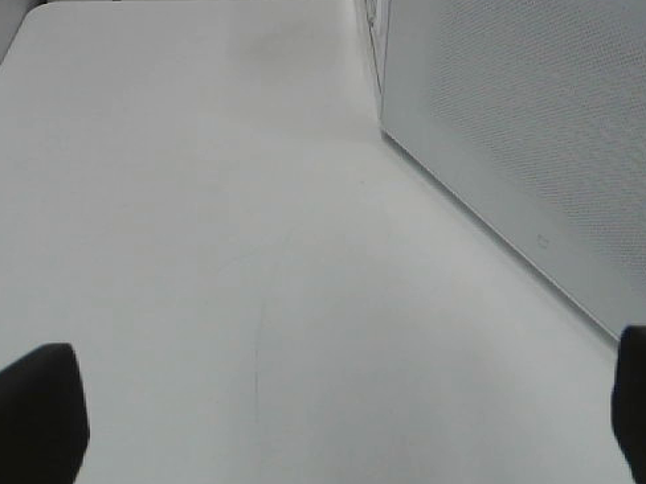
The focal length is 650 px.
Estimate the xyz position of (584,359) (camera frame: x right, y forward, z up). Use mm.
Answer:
(164, 412, -73)

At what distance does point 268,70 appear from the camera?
61.2 cm

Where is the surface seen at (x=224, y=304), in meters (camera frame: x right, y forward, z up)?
(-0.066, 0.441, -0.042)

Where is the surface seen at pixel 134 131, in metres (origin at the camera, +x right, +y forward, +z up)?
(-0.160, 0.557, 0.094)

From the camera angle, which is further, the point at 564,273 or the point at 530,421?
the point at 564,273

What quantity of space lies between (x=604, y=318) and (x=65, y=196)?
39.6cm

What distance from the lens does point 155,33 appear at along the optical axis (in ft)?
2.143

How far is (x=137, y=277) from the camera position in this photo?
18.03 inches

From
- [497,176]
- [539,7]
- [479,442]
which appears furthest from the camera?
[497,176]

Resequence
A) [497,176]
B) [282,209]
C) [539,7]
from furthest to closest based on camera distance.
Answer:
1. [282,209]
2. [497,176]
3. [539,7]

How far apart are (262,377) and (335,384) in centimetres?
4.5

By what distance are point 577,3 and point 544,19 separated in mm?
23

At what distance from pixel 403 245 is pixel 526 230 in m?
0.087

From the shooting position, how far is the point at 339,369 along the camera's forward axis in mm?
408

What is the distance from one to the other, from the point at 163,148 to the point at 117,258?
0.117 meters

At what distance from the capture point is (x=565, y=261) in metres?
0.421

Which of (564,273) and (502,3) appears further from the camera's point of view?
(564,273)

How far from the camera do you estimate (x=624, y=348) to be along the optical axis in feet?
0.382

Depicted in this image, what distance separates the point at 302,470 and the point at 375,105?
0.329m

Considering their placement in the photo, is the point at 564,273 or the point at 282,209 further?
the point at 282,209

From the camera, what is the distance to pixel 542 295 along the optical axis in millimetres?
444

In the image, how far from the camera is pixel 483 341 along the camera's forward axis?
0.420m

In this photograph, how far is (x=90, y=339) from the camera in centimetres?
42.6
